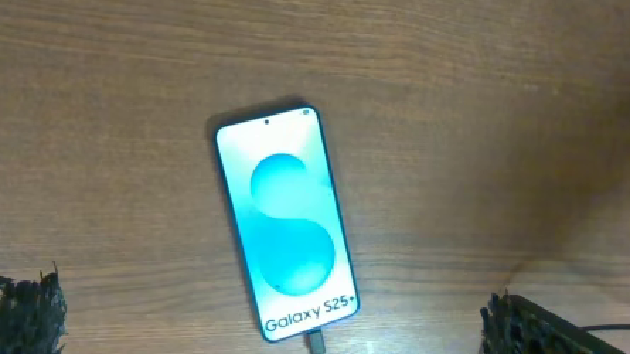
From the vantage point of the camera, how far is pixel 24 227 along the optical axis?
0.278 meters

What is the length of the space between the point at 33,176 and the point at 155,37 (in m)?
0.117

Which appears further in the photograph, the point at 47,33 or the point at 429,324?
the point at 429,324

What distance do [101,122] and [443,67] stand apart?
0.256 m

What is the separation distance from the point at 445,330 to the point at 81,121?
0.317 metres

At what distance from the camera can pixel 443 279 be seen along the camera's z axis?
1.246 ft

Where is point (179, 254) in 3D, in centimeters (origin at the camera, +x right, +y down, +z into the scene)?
(-9.3, 5.2, 31.0)

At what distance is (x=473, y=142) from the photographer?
1.240 feet

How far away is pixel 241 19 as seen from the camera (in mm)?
309

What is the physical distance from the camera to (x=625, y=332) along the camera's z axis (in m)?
0.449

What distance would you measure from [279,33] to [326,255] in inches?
6.35

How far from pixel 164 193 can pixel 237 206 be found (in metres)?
0.049

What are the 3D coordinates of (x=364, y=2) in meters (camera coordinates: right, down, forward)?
(0.036, -0.130, 0.338)

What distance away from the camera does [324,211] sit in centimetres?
33.0

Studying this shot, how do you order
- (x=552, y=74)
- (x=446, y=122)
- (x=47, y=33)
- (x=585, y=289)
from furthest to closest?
(x=585, y=289)
(x=552, y=74)
(x=446, y=122)
(x=47, y=33)

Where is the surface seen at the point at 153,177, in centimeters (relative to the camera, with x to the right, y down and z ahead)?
(-10.8, 0.0, 30.0)

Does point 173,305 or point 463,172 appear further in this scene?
point 463,172

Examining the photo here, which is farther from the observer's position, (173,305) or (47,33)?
(173,305)

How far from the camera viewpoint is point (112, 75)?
0.939ft

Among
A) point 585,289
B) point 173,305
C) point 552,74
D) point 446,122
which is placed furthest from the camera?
point 585,289

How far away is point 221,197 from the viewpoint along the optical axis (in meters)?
0.316

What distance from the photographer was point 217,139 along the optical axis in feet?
0.993

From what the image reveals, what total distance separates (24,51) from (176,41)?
0.093m
